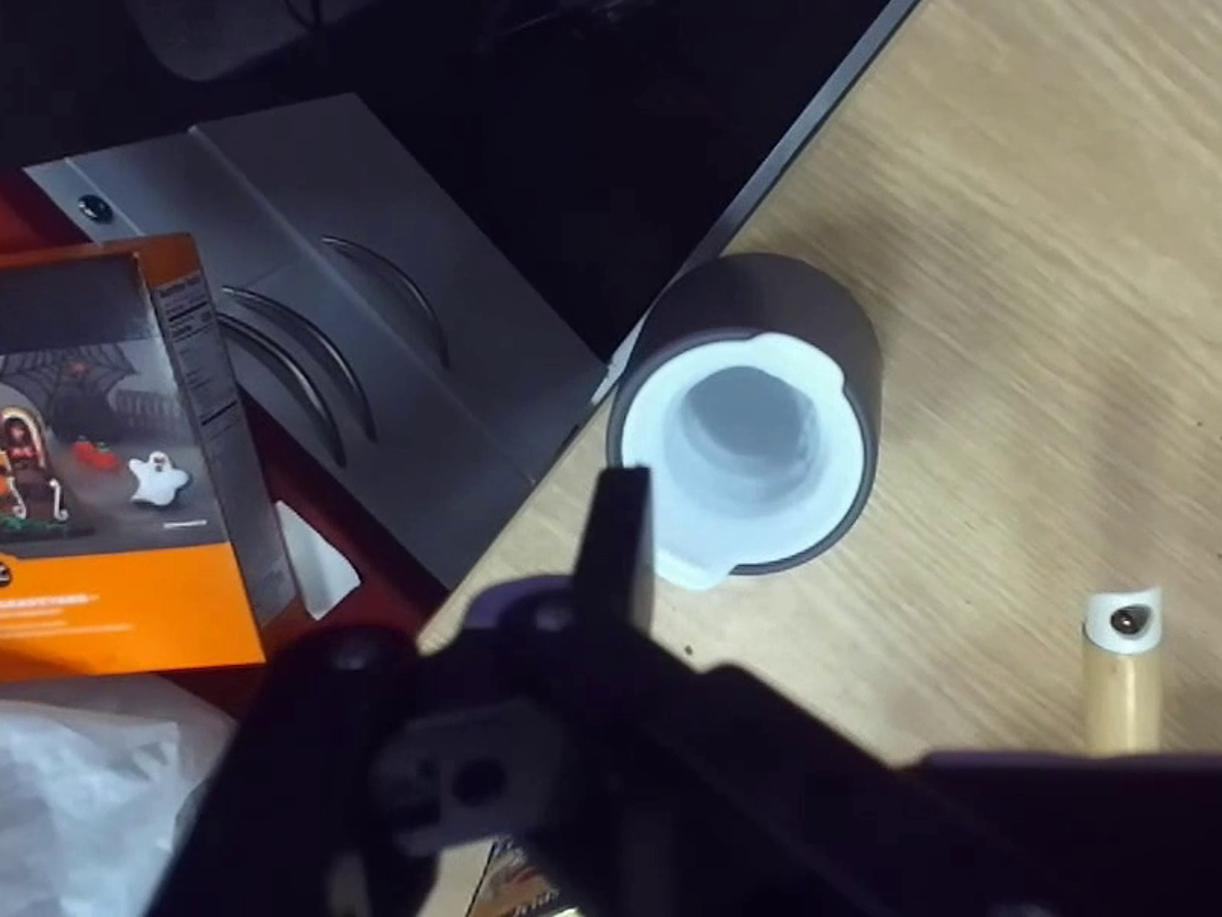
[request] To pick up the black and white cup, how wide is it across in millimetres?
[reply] 87
